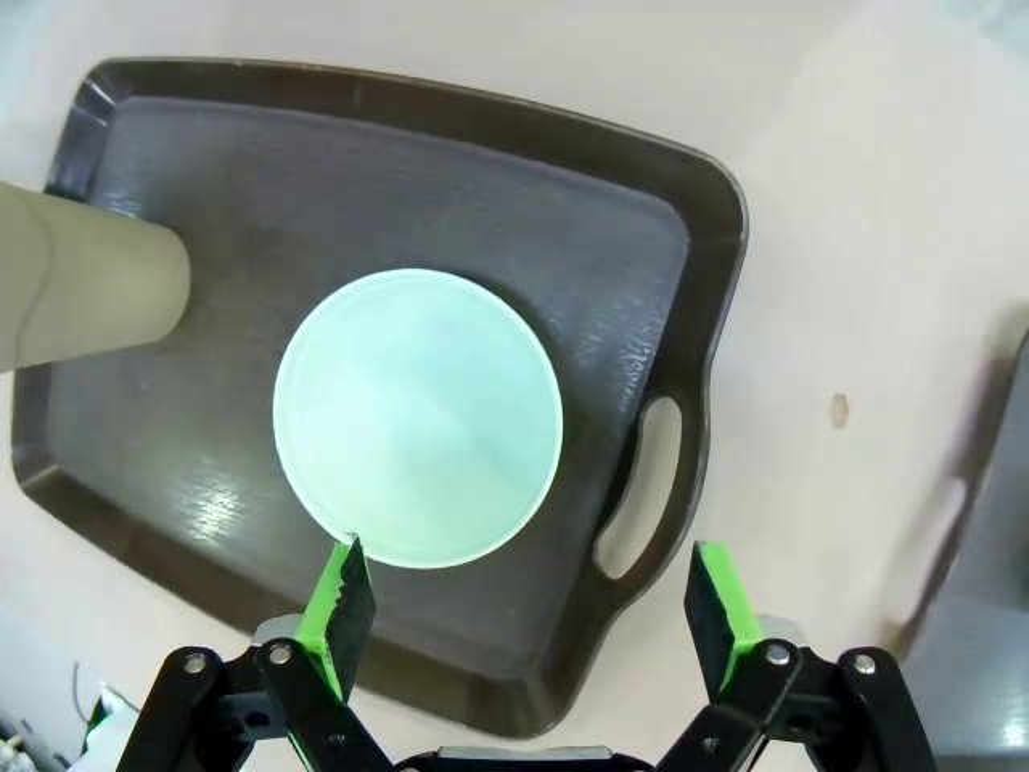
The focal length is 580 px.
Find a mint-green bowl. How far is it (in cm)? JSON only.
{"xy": [420, 425], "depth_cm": 22.6}
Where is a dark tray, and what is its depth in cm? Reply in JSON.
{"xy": [301, 180], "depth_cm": 26.2}
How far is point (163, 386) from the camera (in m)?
0.287
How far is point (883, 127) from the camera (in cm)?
22.7
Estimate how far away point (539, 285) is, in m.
0.256
